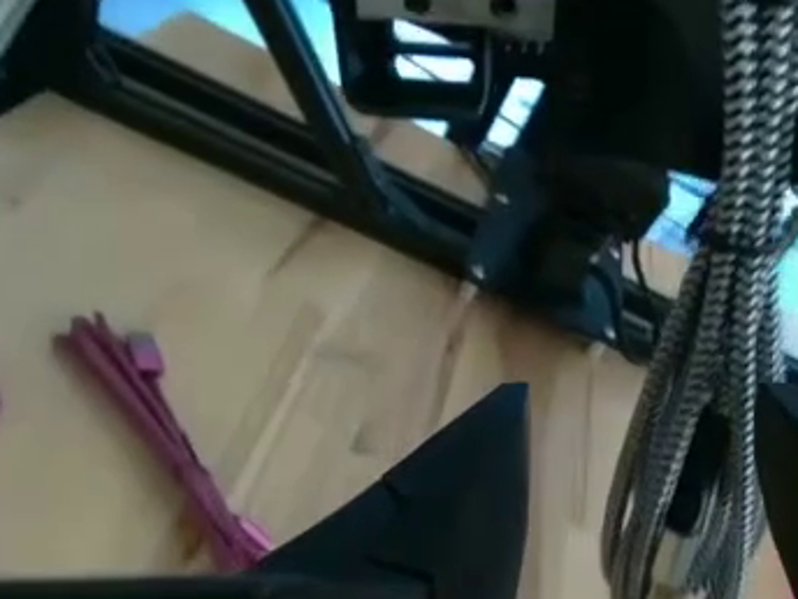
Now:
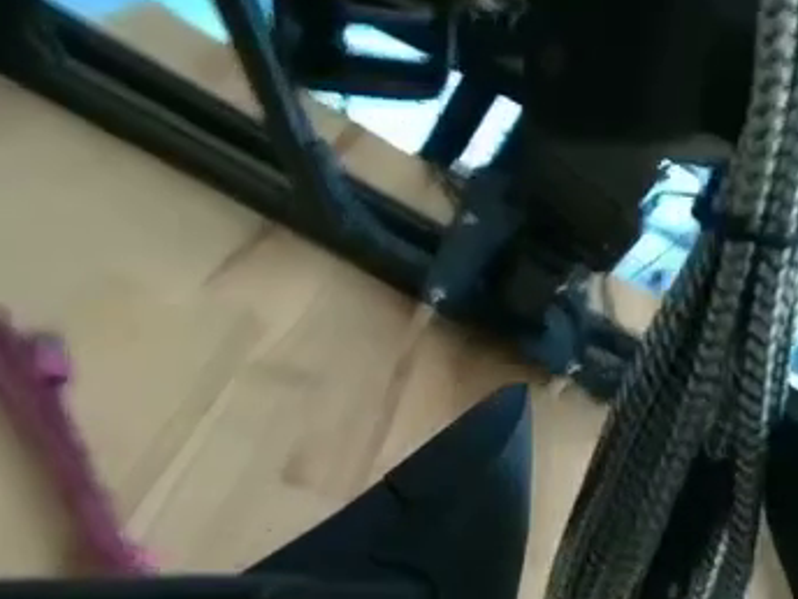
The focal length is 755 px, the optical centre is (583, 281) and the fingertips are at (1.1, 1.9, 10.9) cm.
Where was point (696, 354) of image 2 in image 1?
[696, 341]
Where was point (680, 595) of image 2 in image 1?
[697, 513]
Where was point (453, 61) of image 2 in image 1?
[488, 81]
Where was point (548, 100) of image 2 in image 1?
[572, 120]
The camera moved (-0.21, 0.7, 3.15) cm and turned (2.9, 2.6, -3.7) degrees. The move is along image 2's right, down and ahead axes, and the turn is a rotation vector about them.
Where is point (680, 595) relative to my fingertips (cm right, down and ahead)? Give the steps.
Same point in image 1: (697, 513)
Lens distortion: small
Without the rotation = (697, 513) rotated by (-2.9, -2.6, 3.7) degrees = (647, 560)
Disparity in y = 560 - 595 = -35 px
Pixels from centre = 560 - 281 = 279 px
Depth = (focal length * move down - pixels from centre * move ahead) / disparity = (755 * 0.7 - 279 * 3.15) / (-35) = (528.5 - 878.85) / (-35) = -350.35 / (-35) = 10.0 cm
Right of the camera = (x - centre x) * depth / focal length = (680 - 583) * 10.0 / 755 = 1.3 cm
Down from the camera = (y - centre y) * depth / focal length = (595 - 281) * 10.0 / 755 = 4.2 cm
From the fingertips = (right, down, depth) - fingertips = (1.3, 4.2, 10.0) - (1.1, 1.9, 10.9) = (0.2, 2.3, -0.9) cm
Between the fingers? no
